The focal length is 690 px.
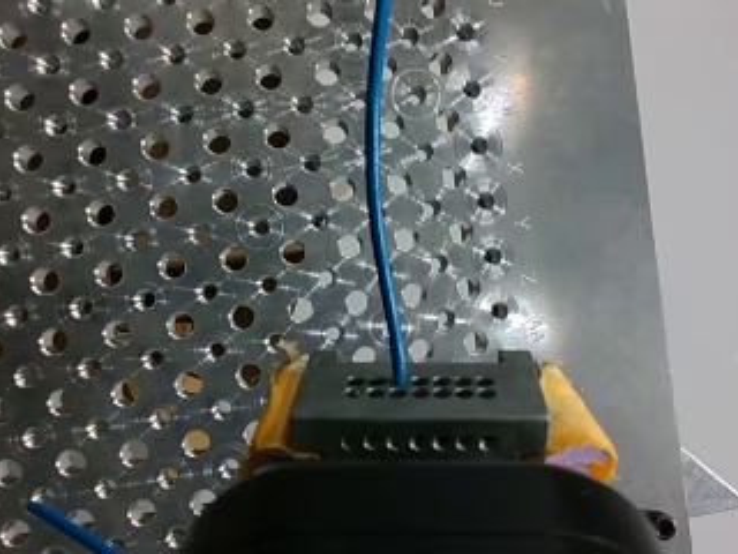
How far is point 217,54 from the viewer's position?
24.1 cm

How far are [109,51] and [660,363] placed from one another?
8.70 inches

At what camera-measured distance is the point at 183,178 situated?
23.9 cm

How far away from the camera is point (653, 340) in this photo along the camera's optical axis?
0.252m

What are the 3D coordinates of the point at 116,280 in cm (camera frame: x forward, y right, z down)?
(24.0, -8.5, 0.1)

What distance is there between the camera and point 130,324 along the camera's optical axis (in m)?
0.236

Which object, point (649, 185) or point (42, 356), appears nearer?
point (42, 356)

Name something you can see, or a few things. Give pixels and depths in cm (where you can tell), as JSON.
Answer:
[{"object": "black connector", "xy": [425, 400], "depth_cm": 10.7}, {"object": "cable", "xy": [379, 208]}]

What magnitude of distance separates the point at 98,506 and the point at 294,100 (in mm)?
151

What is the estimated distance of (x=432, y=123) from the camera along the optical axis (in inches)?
9.73

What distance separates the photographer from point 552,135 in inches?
9.87

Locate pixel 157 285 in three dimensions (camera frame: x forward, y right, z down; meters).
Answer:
(0.237, -0.070, 0.003)

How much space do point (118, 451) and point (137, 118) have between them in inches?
4.34

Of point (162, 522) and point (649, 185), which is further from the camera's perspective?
point (649, 185)

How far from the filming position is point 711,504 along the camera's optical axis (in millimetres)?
269

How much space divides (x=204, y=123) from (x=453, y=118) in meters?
0.086

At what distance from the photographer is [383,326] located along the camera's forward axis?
0.797ft
